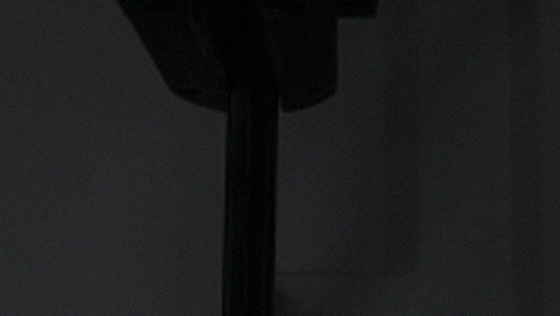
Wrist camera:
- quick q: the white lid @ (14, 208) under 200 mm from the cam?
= yes
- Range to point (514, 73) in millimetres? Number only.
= 141
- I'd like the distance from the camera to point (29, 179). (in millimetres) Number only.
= 143
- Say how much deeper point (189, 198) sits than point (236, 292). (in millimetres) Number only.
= 37
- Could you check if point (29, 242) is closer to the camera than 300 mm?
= yes
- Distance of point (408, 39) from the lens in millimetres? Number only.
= 143
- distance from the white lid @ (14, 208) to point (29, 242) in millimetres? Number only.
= 8
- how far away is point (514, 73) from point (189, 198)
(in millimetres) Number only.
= 72
